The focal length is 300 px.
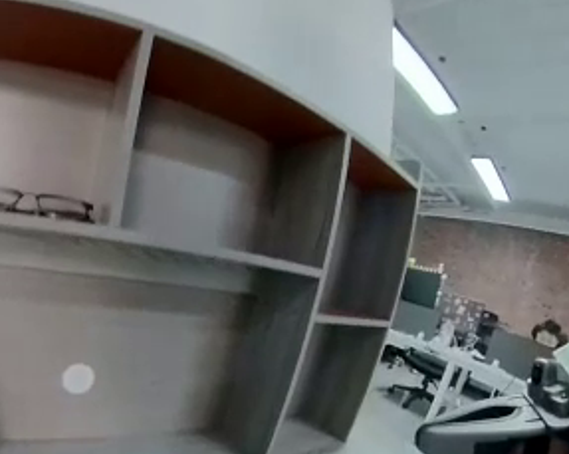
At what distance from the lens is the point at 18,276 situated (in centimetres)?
27.0

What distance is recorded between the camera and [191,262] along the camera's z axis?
43.2 cm

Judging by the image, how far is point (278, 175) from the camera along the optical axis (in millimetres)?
566

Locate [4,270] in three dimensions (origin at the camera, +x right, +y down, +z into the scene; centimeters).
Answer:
(-33.3, 3.3, 25.7)

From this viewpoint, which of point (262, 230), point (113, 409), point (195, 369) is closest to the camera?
point (113, 409)

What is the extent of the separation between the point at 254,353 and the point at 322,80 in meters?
0.55

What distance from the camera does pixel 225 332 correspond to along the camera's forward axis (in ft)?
1.63

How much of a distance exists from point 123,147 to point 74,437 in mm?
436

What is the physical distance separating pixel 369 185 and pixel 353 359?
37.1cm

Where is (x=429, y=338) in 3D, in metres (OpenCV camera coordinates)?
(1.209, 0.804, 2.412)

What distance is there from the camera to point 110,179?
0.27 meters

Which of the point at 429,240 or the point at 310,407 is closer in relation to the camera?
the point at 310,407

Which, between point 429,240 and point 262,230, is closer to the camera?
point 262,230

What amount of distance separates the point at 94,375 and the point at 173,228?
0.26m

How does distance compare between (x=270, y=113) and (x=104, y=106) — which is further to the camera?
(x=270, y=113)

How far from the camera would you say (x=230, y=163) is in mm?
498

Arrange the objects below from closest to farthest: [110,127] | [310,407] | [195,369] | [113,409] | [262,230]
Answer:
[110,127] → [113,409] → [195,369] → [262,230] → [310,407]

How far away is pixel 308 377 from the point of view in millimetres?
672

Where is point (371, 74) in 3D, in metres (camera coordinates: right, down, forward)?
(0.226, -0.369, 0.776)

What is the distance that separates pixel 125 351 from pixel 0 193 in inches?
11.36

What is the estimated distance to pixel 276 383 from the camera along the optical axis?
0.45 m

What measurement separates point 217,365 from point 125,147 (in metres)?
0.40

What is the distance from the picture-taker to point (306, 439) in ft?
1.82
